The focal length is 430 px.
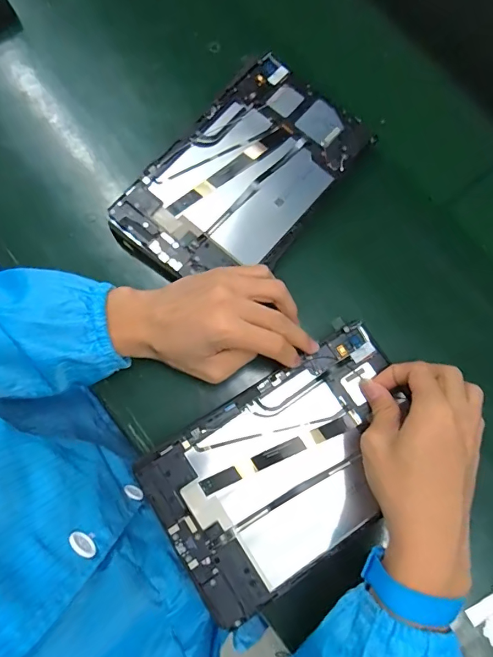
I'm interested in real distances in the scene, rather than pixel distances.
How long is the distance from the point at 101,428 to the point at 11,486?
0.253 metres

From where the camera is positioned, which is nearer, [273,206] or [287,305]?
[287,305]

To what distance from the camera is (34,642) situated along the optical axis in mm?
197

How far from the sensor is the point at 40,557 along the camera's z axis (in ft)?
0.808

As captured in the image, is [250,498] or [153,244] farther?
[153,244]

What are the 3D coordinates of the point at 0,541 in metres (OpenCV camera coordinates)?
(-0.133, 0.115, 0.234)

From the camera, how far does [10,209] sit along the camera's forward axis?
437mm

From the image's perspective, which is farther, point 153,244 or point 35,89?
point 35,89

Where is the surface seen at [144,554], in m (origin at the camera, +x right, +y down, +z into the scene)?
(-0.081, 0.180, 0.344)

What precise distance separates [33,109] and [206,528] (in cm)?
46.2

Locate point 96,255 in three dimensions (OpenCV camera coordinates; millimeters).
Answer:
(-152, -74, 435)

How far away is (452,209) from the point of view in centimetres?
45.0

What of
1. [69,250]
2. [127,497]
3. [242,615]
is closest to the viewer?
[242,615]

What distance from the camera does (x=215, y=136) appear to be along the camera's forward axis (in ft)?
1.431

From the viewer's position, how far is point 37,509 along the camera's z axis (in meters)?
0.271

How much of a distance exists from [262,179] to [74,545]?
1.140 ft

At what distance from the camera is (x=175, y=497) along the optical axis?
0.363 meters

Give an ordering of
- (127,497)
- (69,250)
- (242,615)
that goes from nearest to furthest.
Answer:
1. (242,615)
2. (127,497)
3. (69,250)

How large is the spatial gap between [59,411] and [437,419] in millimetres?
388

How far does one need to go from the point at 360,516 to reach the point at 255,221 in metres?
0.284

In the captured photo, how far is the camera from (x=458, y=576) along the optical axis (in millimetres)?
289

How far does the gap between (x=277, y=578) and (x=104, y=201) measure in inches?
15.26

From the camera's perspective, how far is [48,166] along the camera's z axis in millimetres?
445
